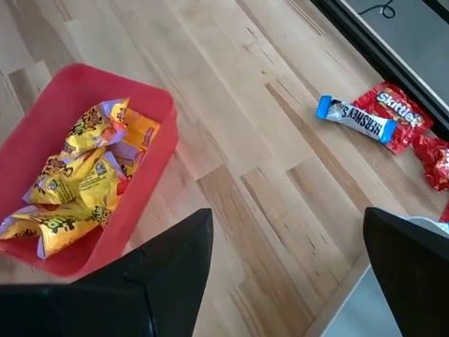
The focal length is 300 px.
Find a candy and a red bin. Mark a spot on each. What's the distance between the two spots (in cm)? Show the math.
Candy: pixel (338, 111), depth ≈ 35.1 cm
Red bin: pixel (82, 85), depth ≈ 32.2 cm
Offset in the image plane ≈ 28.2 cm
Depth offset = 35.1 - 32.2 = 2.9 cm
Straight-line distance = √(offset in the image plane² + depth offset²) = √(28.2² + 2.9²) = 28.3 cm
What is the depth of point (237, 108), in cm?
37.1
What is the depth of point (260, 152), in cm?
35.1
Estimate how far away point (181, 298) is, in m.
0.076
